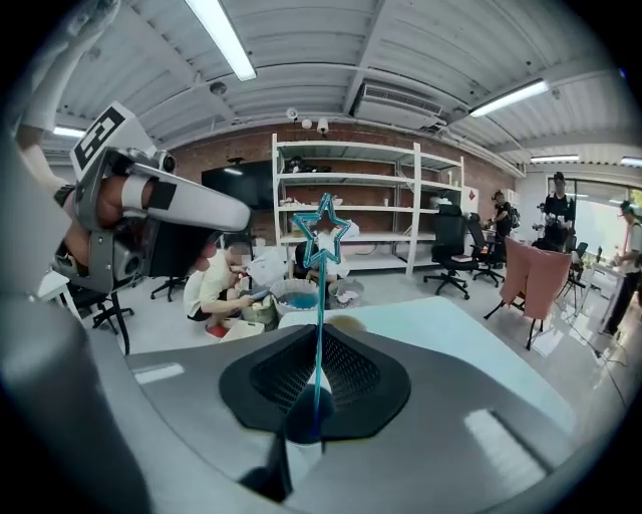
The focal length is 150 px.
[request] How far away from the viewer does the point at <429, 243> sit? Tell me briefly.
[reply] The estimated depth of the point at <429, 243> from the camera is 2.6 metres.
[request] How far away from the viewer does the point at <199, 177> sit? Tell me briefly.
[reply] The estimated depth of the point at <199, 177> from the camera is 2.2 metres.
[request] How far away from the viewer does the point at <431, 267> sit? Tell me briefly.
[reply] The estimated depth of the point at <431, 267> from the camera is 2.3 metres.
